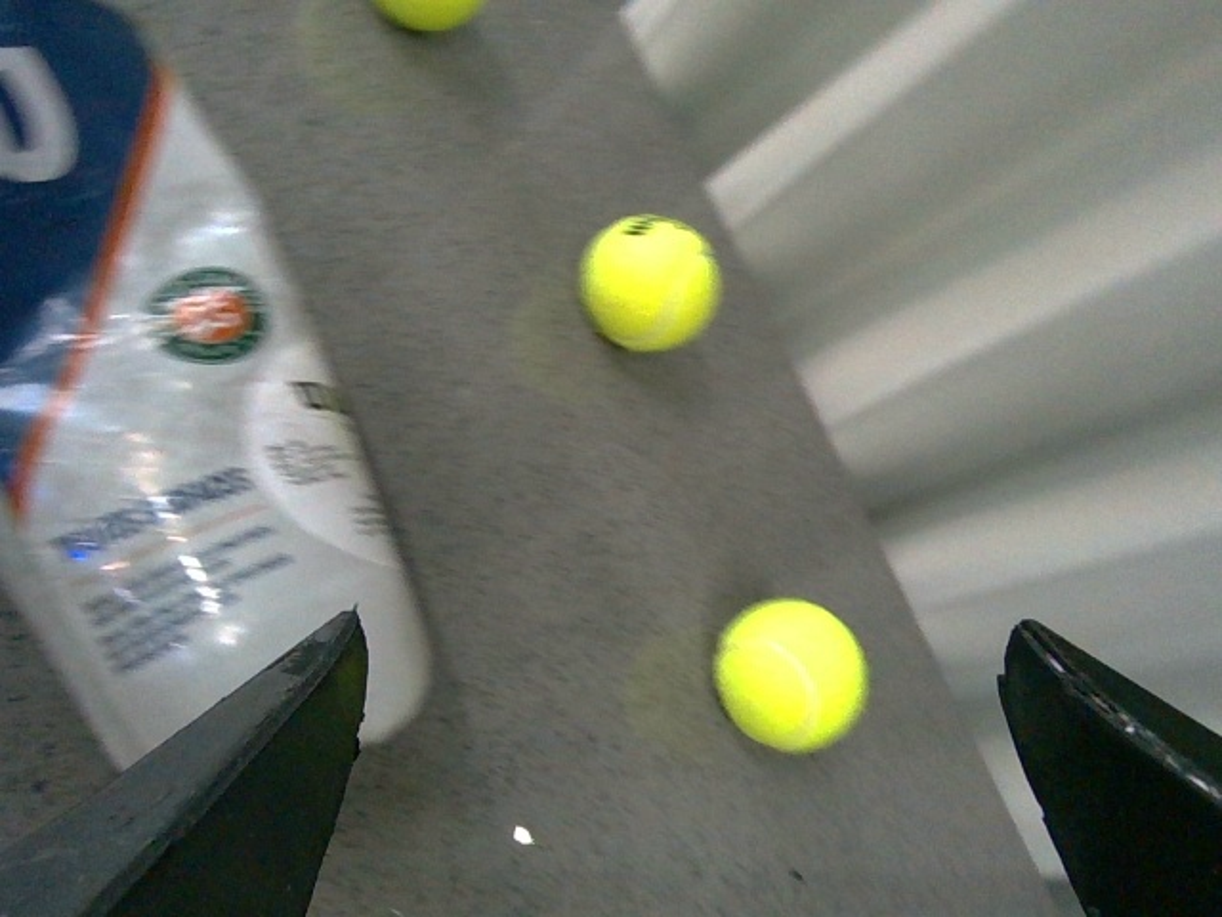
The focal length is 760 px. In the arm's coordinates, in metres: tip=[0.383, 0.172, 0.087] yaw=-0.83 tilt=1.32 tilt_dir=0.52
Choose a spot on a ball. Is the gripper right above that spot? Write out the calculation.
Ball: at (791, 673)
Spot straight below the gripper: (186, 890)
Gap right in the image ≈ 0.197 m
Gap up in the image ≈ 0.102 m
Image right, in the arm's axes = (cos(yaw), sin(yaw)) = (cos(-0.83), sin(-0.83)) = (0.675, -0.738)
Image up, in the arm's axes = (-sin(yaw), cos(yaw)) = (0.738, 0.675)
Move = gap right * image right + gap up * image up = 0.197 * (0.675, -0.738) + 0.102 * (0.738, 0.675) = (0.208, -0.077) m
New position = tip + move = (0.383, 0.172) + (0.208, -0.077) = (0.591, 0.095) m
Distance to move = sqrt(0.208^2 + (-0.077)^2) = 0.222 m
Lined up (within 0.02 m)? 0.222 >= 0.02, so no
